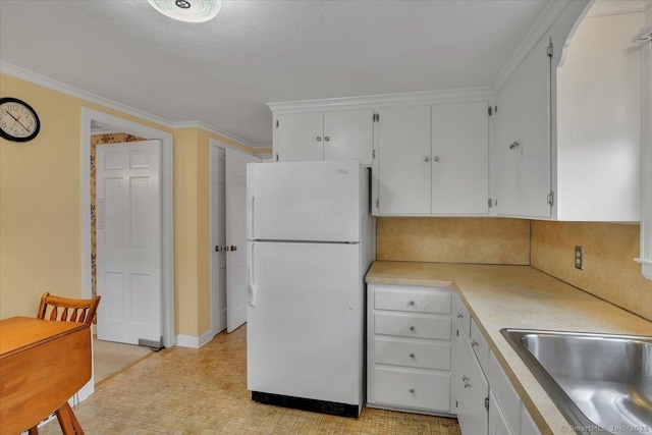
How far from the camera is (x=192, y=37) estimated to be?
159cm

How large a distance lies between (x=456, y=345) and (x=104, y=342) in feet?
11.1

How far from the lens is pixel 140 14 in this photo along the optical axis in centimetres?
141

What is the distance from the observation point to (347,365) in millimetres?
2055

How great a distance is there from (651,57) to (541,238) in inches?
57.4

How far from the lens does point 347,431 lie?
196 centimetres

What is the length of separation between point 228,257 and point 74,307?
1.66 meters

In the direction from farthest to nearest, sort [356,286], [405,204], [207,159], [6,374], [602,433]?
[207,159]
[405,204]
[356,286]
[6,374]
[602,433]

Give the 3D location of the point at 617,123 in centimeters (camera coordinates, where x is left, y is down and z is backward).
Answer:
(-115, -37, -124)

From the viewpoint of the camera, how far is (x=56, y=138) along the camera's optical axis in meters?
2.18

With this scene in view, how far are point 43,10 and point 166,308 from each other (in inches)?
98.8

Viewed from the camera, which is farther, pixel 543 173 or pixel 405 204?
pixel 405 204

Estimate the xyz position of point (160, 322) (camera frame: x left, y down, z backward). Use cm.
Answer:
(161, 102, -308)

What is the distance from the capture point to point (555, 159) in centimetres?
135

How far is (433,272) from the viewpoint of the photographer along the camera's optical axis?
228 cm

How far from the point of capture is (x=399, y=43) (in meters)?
1.67

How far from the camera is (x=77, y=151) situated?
231 cm

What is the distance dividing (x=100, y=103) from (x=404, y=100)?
7.78 feet

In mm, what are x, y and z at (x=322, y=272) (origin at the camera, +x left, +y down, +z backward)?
(23, 362, -2078)

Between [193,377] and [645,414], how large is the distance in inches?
108

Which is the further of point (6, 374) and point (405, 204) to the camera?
point (405, 204)

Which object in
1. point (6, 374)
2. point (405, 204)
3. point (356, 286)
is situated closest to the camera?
point (6, 374)
